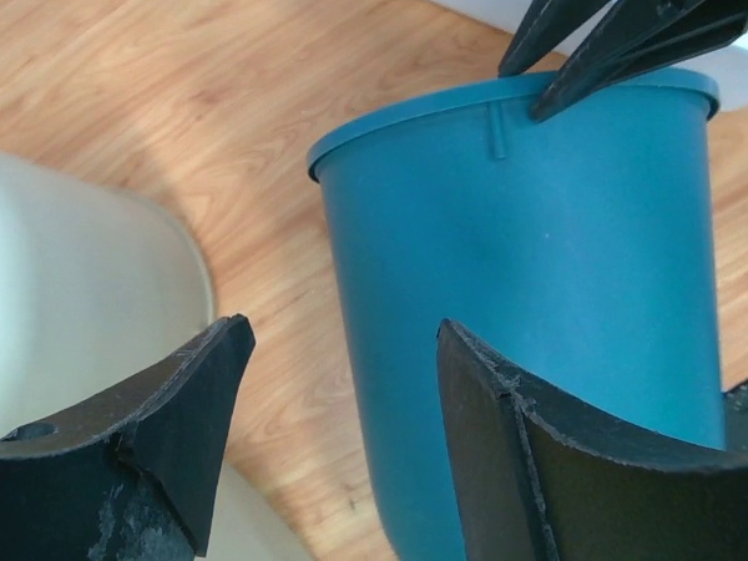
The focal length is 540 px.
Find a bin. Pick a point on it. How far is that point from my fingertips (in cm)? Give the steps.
Where the fingertips would meet: pixel (336, 330), depth: about 14.9 cm
Bin: pixel (540, 249), depth: about 24.5 cm
Forward = object depth - fingertip depth = 24.5 - 14.9 = 9.6 cm
Right of the fingertips: about 9.2 cm
Down from the fingertips: about -2.5 cm
Straight-line distance = sqrt(forward^2 + right^2 + down^2) = sqrt(9.6^2 + 9.2^2 + (-2.5)^2) = 13.5 cm
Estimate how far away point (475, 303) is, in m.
0.255
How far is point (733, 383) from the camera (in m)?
0.428
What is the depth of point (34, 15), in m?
0.553
